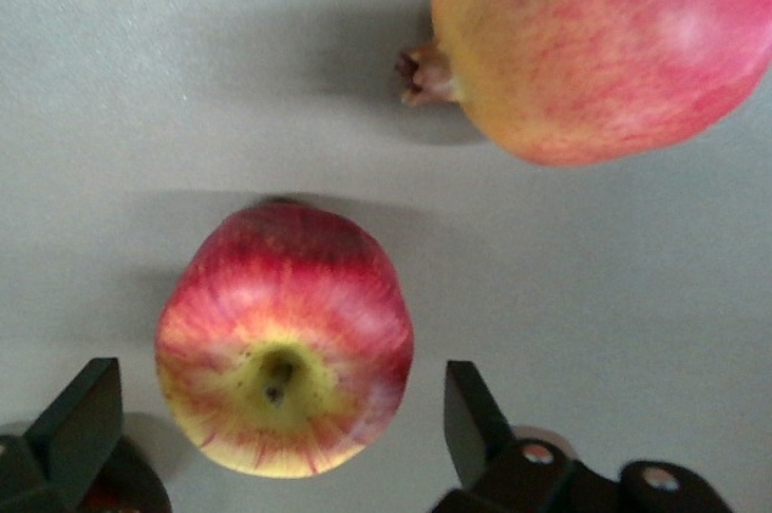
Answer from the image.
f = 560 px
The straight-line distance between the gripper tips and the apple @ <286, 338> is 40 millimeters.
